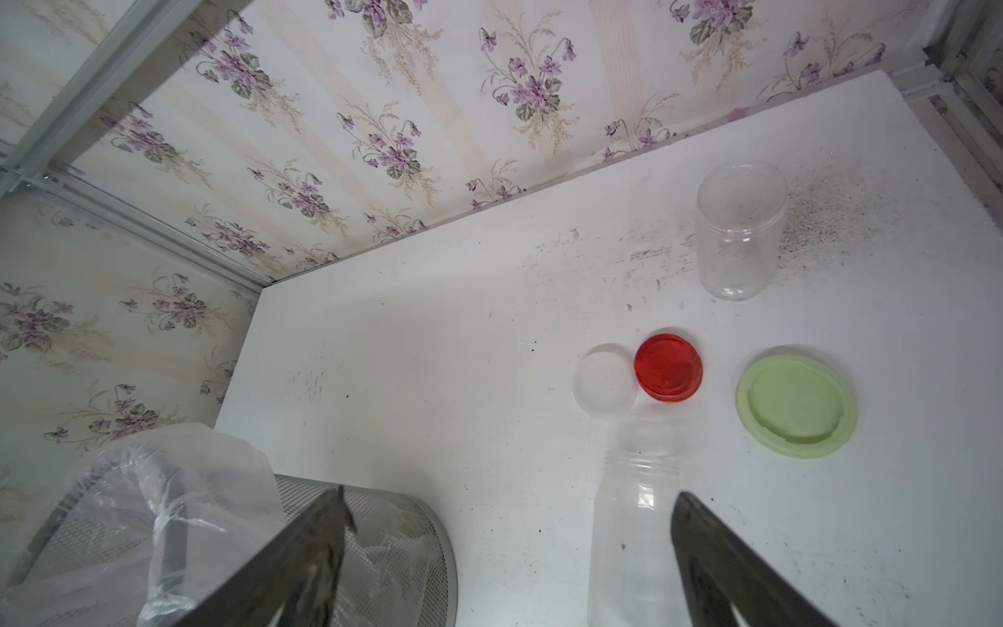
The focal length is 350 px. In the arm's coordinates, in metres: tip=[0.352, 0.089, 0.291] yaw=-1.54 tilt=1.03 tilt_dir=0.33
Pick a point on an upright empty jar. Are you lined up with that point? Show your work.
Upright empty jar: at (739, 233)
Going straight down, the gripper lands at: (647, 516)
Offset right in the picture ~ 0.114 m
Offset up in the picture ~ 0.182 m
Picture right, in the arm's axes = (cos(yaw), sin(yaw)) = (cos(-1.54), sin(-1.54)) = (0.031, -1.000)
Picture up, in the arm's axes = (-sin(yaw), cos(yaw)) = (1.000, 0.031)
Move = offset right * picture right + offset up * picture up = 0.114 * (0.031, -1.000) + 0.182 * (1.000, 0.031) = (0.186, -0.108) m
New position = tip + move = (0.352, 0.089) + (0.186, -0.108) = (0.538, -0.019) m
Length of the move = sqrt(0.186**2 + (-0.108)**2) = 0.215 m
Lined up (within 0.02 m)? 0.215 >= 0.02, so no
